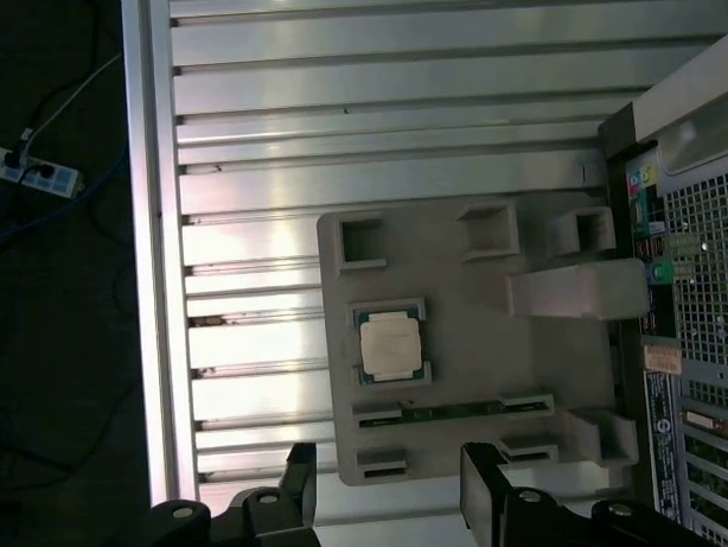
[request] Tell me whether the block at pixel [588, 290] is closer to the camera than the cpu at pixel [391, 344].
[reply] Yes
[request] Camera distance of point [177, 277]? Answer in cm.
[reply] Around 36.1 cm
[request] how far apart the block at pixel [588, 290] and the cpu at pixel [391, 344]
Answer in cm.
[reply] Around 15.1 cm
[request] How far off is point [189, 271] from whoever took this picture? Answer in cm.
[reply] Around 36.5 cm
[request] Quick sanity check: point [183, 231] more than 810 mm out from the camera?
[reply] No
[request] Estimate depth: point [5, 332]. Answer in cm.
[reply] Around 114.0 cm
